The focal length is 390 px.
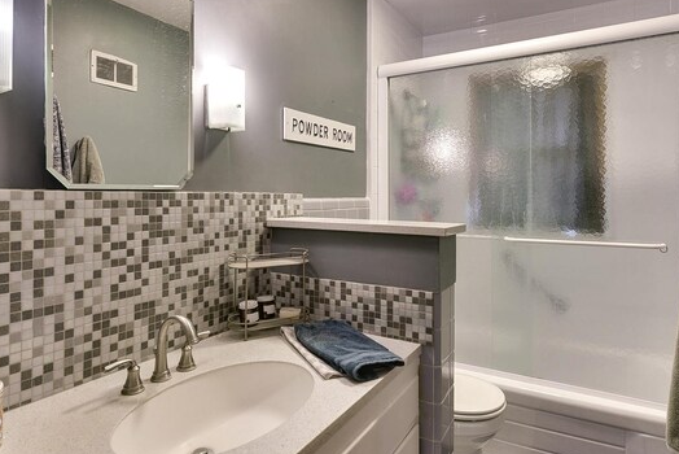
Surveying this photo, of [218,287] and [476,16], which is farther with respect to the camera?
[476,16]

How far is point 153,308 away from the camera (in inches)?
43.0

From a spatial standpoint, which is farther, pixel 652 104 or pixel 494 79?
pixel 494 79

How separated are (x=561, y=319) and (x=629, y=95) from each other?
112cm

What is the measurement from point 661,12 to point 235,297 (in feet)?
9.30

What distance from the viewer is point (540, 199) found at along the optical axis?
6.44ft

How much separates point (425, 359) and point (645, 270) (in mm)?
1307

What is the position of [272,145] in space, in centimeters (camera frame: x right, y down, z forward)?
(-27, -33, 159)

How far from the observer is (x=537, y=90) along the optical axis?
1.95 meters

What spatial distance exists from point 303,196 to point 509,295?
4.00ft

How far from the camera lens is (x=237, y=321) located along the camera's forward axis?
1248mm

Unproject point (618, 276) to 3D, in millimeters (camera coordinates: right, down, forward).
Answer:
(1323, 235, 1820)

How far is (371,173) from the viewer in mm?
2323

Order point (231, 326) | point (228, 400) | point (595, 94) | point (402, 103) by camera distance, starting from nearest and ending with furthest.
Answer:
point (228, 400), point (231, 326), point (595, 94), point (402, 103)

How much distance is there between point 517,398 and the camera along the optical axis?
1.77 metres

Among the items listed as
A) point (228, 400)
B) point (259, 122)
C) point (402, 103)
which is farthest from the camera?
point (402, 103)

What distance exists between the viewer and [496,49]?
6.55 ft

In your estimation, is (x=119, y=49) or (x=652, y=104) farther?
(x=652, y=104)

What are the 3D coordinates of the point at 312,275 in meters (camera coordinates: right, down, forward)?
(-0.09, 0.16, 1.35)

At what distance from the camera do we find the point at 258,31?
1.52 metres

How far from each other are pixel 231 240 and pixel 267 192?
0.30 metres

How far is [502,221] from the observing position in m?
2.07

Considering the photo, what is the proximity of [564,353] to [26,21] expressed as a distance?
237cm
